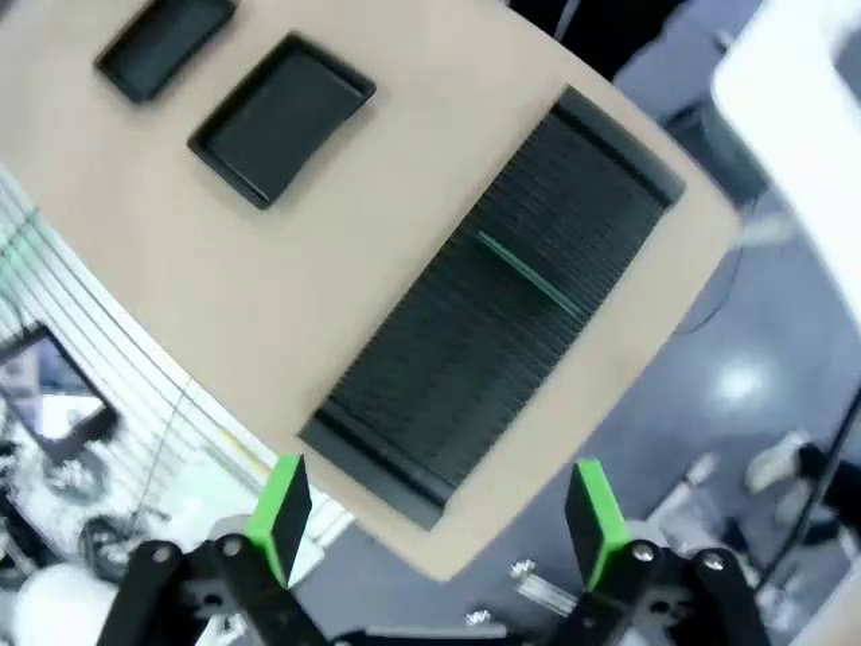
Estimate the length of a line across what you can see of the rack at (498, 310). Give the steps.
Physical size ≈ 17.3 cm
Opposite edges: (432, 260), (559, 358)
Size in pixels = √((559 − 432)² + (358 − 260)²) = 160 px
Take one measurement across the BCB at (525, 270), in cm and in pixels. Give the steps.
Physical size ≈ 13.9 cm
Opposite edges: (479, 233), (578, 314)
Size in pixels = √((578 − 479)² + (314 − 233)²) = 128 px
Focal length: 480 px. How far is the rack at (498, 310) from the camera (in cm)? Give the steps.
Distance = focal length × physical size / size in pixels = 480 × 17.3 / 160 = 51.9 cm
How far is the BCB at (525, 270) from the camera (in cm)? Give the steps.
Distance = focal length × physical size / size in pixels = 480 × 13.9 / 128 = 52.1 cm
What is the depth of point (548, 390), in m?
0.531
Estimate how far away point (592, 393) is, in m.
0.535
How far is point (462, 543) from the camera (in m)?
0.538
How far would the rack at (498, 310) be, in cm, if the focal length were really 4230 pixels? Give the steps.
Distance = focal length × physical size / size in pixels = 4230 × 17.3 / 160 = 457.4 cm
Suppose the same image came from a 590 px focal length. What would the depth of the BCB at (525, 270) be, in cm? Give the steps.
Distance = focal length × physical size / size in pixels = 590 × 13.9 / 128 = 64.1 cm
